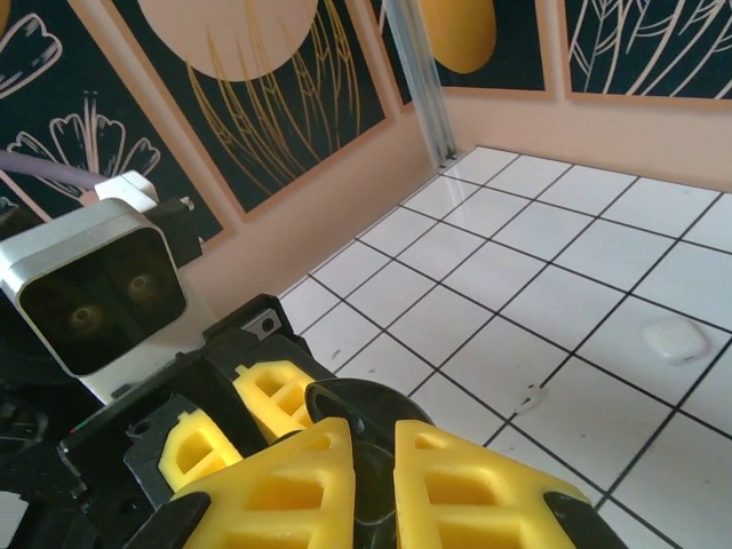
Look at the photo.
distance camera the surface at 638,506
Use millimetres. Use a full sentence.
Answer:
From the viewpoint of this photo, the surface at 638,506 is 344 millimetres away.
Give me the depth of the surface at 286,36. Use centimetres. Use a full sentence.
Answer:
From where the picture was taken, the surface at 286,36 is about 66.7 centimetres away.
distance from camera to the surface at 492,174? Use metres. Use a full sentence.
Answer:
In camera coordinates, the surface at 492,174 has a depth of 0.753 metres.
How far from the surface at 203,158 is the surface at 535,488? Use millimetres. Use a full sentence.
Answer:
The direct distance between the surface at 535,488 and the surface at 203,158 works out to 682 millimetres.
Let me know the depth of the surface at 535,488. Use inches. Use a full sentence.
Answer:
From the viewpoint of this photo, the surface at 535,488 is 2.5 inches away.
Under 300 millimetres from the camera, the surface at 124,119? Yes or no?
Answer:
no
